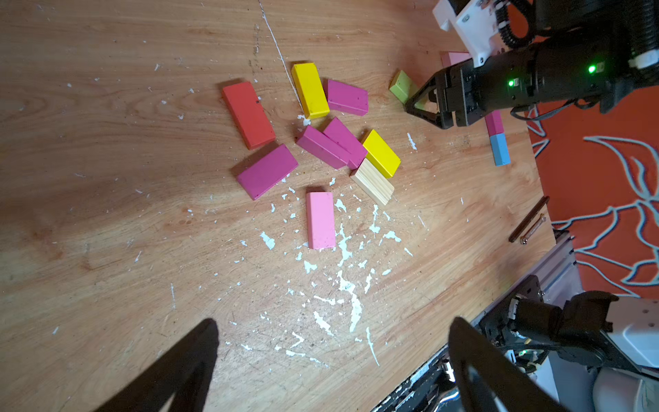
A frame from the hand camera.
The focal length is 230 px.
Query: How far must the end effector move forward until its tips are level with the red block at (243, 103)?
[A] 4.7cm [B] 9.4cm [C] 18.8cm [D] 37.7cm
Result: C
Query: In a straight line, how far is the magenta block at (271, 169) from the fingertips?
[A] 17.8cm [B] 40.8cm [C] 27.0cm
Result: A
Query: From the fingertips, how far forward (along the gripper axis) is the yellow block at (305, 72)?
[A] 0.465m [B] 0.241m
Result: B
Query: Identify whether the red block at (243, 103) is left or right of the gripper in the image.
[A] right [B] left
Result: B
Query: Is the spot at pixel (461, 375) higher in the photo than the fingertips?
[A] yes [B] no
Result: B
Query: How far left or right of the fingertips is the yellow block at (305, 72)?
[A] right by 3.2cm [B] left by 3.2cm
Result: B
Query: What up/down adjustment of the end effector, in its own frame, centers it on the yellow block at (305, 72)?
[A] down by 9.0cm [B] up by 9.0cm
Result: B
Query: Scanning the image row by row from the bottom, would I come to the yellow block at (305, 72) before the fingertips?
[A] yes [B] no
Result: B
